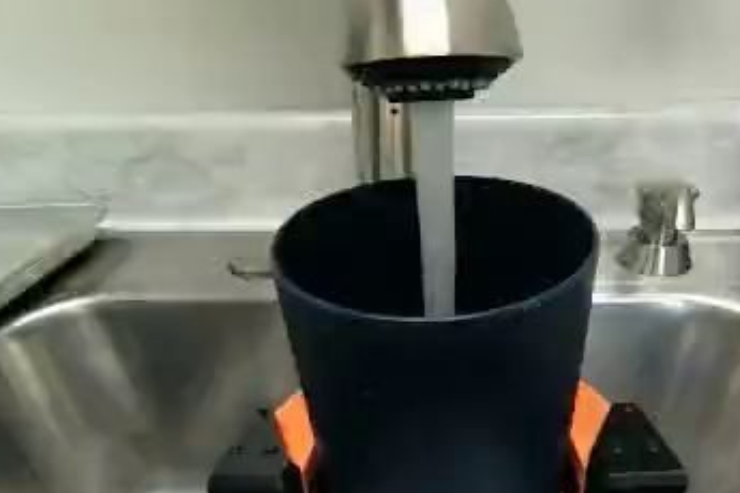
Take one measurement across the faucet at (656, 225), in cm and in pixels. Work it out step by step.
Actual size ≈ 6.3 cm
Edges: (651, 272), (662, 183)
Apparent size = √((662 − 651)² + (272 − 183)²) = 90 px
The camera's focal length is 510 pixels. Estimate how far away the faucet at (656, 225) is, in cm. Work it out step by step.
Distance = focal length × actual size ÷ apparent size = 510 × 6.3 ÷ 90 = 35.7 cm
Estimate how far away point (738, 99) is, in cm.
41.0
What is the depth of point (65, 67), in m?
0.428
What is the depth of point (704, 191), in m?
0.434
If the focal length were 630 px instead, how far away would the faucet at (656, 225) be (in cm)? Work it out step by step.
Distance = focal length × actual size ÷ apparent size = 630 × 6.3 ÷ 90 = 44.1 cm
